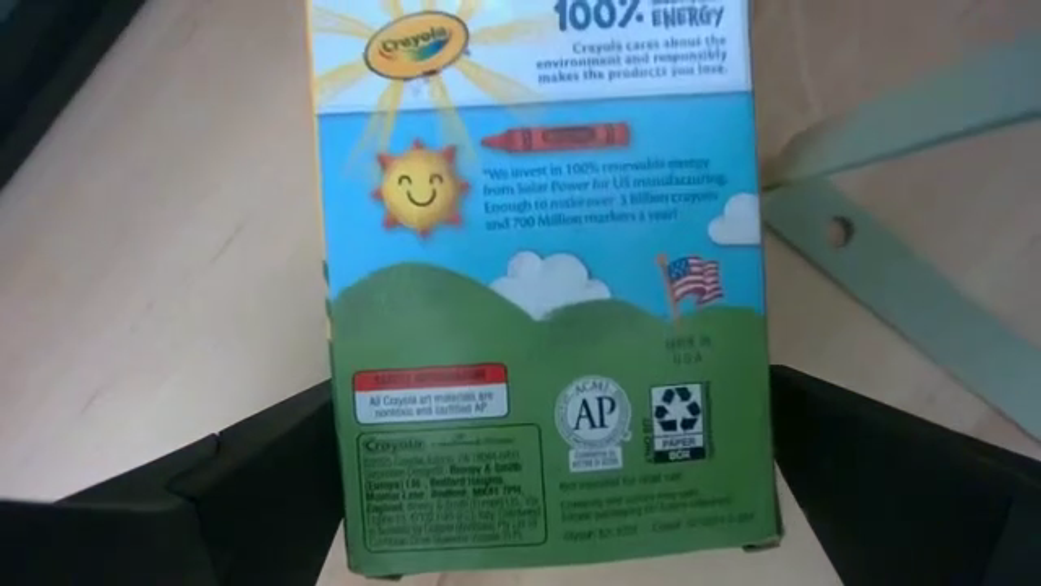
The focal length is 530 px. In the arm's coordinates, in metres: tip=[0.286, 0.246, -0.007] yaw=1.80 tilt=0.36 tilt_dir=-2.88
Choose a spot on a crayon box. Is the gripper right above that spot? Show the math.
Crayon box: pixel (537, 127)
Spot straight below the gripper: (572, 390)
Offset right in the image ~ -0.007 m
Offset up in the image ~ 0.045 m
Image right, in the arm's axes = (cos(yaw), sin(yaw)) = (cos(1.80), sin(1.80)) = (-0.227, 0.974)
Image up, in the arm's axes = (-sin(yaw), cos(yaw)) = (-0.974, -0.227)
Move = offset right * image right + offset up * image up = -0.007 * (-0.227, 0.974) + 0.045 * (-0.974, -0.227) = (-0.042, -0.017) m
Target = tip + move = (0.286, 0.246) + (-0.042, -0.017) = (0.244, 0.229) m
Distance to move = sqrt((-0.042)**2 + (-0.017)**2) = 0.045 m
Lined up (within 0.02 m)? 0.045 >= 0.02, so no
